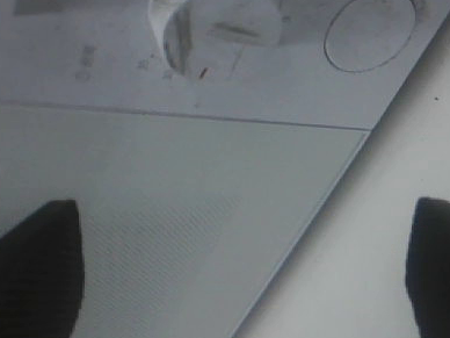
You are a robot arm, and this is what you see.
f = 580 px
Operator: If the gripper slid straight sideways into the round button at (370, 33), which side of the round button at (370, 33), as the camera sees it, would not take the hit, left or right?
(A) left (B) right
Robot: B
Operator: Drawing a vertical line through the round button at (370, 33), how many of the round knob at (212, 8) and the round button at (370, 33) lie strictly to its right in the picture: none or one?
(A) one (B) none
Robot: B
